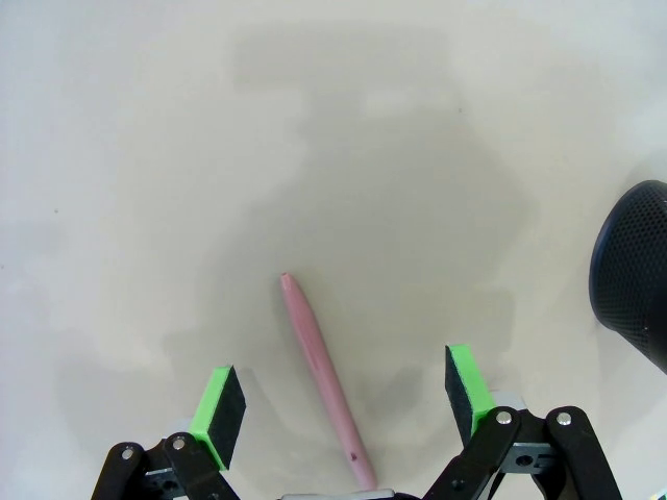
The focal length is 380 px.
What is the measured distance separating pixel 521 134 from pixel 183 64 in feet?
0.433

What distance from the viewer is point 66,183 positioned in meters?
0.133

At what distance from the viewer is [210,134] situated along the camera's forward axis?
0.130m

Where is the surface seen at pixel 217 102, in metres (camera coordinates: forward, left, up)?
(0.126, 0.043, 0.056)

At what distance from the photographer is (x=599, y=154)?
0.436 ft

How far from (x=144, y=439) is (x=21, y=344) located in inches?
3.61

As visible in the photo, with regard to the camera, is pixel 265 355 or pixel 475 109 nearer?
pixel 475 109

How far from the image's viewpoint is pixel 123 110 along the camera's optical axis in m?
0.125

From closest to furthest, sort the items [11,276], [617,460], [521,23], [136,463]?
[136,463] → [521,23] → [11,276] → [617,460]

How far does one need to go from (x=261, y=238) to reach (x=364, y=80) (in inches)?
2.76

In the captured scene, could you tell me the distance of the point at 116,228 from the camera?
14.0 centimetres

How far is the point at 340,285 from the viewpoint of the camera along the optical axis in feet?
0.492

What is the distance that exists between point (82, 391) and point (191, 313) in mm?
95

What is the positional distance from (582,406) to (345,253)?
17.1 centimetres

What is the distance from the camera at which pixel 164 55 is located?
119mm

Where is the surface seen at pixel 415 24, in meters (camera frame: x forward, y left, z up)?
(0.118, -0.029, 0.085)

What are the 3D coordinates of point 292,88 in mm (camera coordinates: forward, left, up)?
(125, 16, 60)

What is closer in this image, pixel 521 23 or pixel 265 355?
pixel 521 23

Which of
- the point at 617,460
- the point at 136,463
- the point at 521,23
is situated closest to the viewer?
the point at 136,463

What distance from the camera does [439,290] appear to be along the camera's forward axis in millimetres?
151

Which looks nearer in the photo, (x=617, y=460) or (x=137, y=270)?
(x=137, y=270)

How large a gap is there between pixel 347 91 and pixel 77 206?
122 mm

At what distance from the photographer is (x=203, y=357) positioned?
0.526ft
